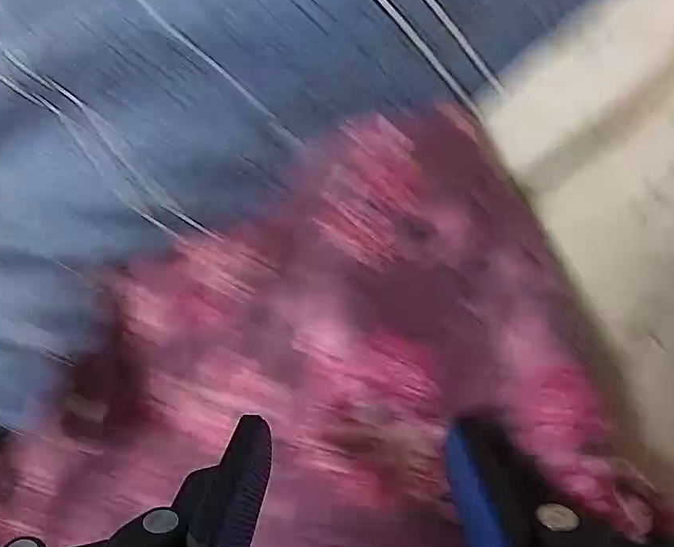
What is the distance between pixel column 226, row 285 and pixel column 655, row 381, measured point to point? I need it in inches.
About 6.6 inches, straight-line.
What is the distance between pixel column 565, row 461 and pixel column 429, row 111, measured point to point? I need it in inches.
About 5.7 inches, straight-line.
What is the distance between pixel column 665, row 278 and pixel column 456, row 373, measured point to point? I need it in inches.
About 2.6 inches, straight-line.
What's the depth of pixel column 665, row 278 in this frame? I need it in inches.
It's roughly 4.5 inches from the lens.
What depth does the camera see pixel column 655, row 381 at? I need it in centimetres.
Depth: 10.1 centimetres.
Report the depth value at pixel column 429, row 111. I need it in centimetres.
The depth is 18.8 centimetres.
